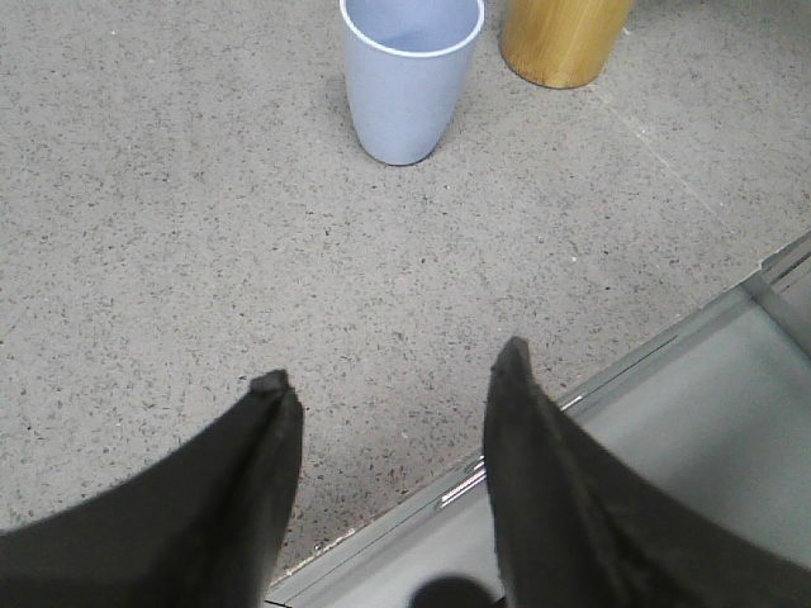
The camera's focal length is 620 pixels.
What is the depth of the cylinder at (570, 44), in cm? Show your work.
True size ≈ 7.9 cm
Edge pixels: (501, 44), (612, 44)
Size in pixels = 612 - 501 = 111 px
Depth = focal length × true size / size in pixels = 620 × 7.9 / 111 = 44.1 cm
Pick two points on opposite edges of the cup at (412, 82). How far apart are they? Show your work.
True size ≈ 6.8 cm
Edge pixels: (346, 82), (463, 82)
Size in pixels = 463 - 346 = 117 px
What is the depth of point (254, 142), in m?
0.416
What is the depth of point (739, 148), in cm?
45.0
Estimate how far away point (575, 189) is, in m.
0.420
